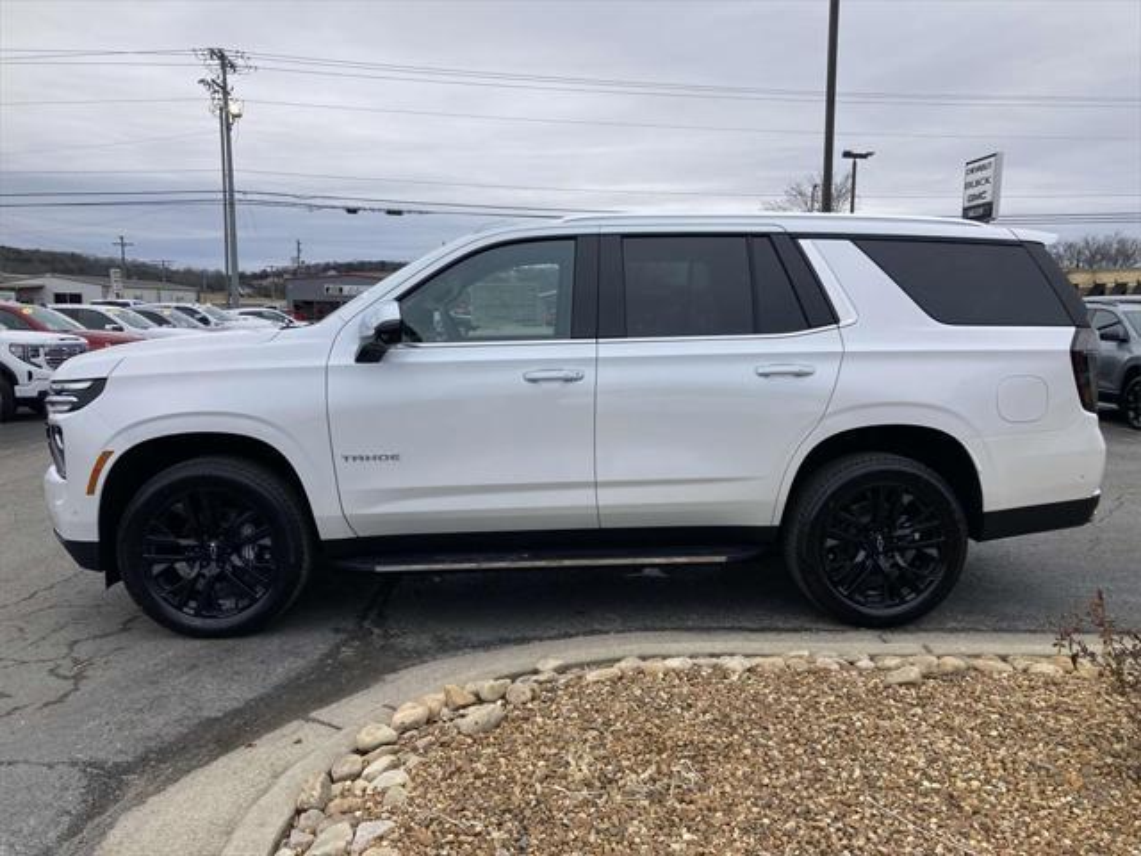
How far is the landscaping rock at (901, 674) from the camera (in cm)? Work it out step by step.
Endpoints: (884, 678), (923, 674)
Physical size ≈ 14.8 cm
Size in the image = sqrt((923 - 884)^2 + (678 - 674)^2) = 39 px
Focal length ≈ 890 px
Depth = focal length * physical size / size in the image = 890 * 14.8 / 39 = 337.7 cm
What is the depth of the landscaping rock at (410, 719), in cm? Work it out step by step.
Endpoints: (390, 723), (430, 710)
Physical size ≈ 15.4 cm
Size in the image = sqrt((430 - 390)^2 + (723 - 710)^2) = 42 px
Depth = focal length * physical size / size in the image = 890 * 15.4 / 42 = 326.3 cm
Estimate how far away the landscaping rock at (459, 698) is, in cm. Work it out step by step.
Endpoints: (445, 699), (477, 699)
Physical size ≈ 12.5 cm
Size in the image = 477 - 445 = 32 px
Depth = focal length * physical size / size in the image = 890 * 12.5 / 32 = 347.7 cm
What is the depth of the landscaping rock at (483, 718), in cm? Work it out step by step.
Endpoints: (456, 726), (505, 712)
Physical size ≈ 18.3 cm
Size in the image = sqrt((505 - 456)^2 + (726 - 712)^2) = 51 px
Depth = focal length * physical size / size in the image = 890 * 18.3 / 51 = 319.4 cm
